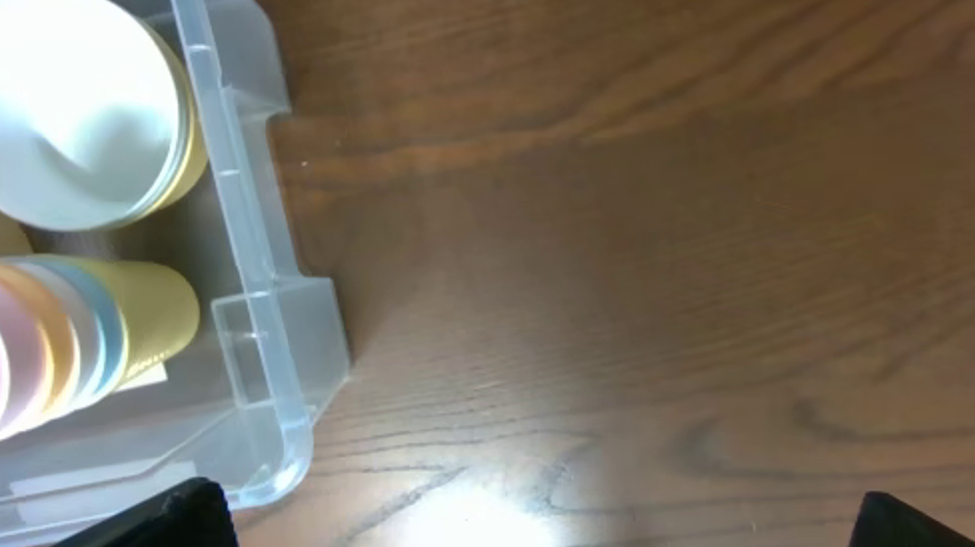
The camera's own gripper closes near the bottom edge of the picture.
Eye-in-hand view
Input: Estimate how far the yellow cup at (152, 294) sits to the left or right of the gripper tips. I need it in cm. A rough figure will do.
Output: left by 20 cm
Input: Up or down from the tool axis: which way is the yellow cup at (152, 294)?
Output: down
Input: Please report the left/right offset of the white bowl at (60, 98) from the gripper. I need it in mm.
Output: left by 253 mm
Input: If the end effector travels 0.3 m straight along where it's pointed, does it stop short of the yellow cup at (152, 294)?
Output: no
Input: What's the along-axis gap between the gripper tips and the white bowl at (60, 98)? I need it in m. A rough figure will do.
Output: about 0.28 m
